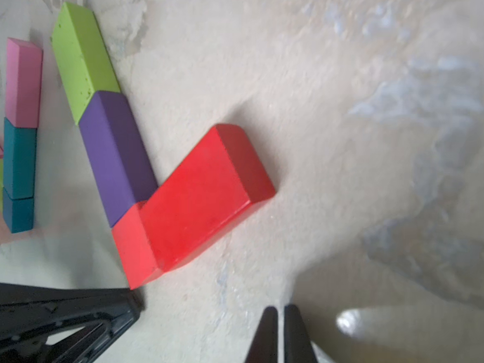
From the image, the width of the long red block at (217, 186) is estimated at 3.1cm.
